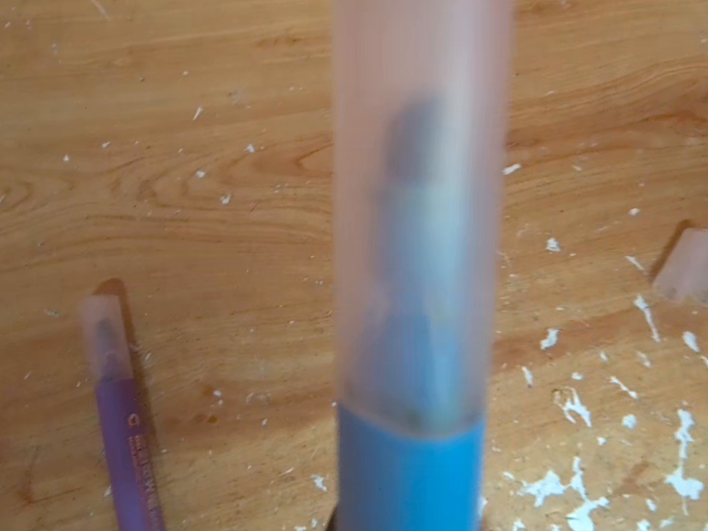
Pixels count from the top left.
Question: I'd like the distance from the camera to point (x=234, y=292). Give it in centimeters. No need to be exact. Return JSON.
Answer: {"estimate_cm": 24}

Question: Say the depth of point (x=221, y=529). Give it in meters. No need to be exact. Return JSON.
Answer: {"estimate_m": 0.21}

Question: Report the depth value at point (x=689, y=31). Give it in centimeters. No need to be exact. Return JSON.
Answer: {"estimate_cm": 28}

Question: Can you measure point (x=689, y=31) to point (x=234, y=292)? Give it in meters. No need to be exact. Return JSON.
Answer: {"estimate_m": 0.30}

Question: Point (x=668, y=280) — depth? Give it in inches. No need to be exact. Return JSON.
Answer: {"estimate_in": 9}

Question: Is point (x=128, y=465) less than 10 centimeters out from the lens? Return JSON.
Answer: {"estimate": false}

